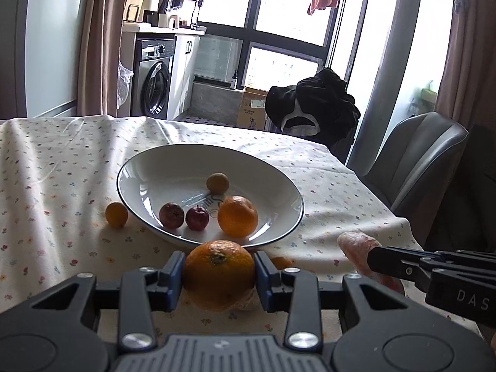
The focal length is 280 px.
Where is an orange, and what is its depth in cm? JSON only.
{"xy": [218, 270], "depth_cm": 12.5}
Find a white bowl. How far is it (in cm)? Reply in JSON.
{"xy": [161, 175], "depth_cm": 35.5}
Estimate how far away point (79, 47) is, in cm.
101.7
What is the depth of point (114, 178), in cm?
35.0
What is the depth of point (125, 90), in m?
1.495
